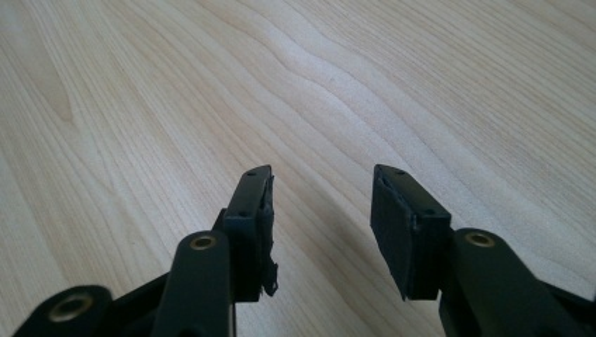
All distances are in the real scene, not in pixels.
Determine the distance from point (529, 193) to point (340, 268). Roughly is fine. 8 cm
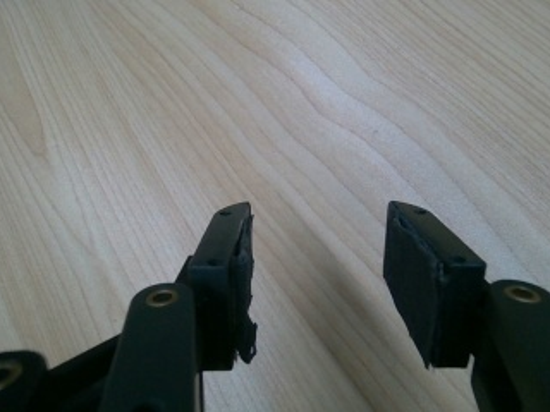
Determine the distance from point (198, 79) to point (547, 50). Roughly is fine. 15 cm
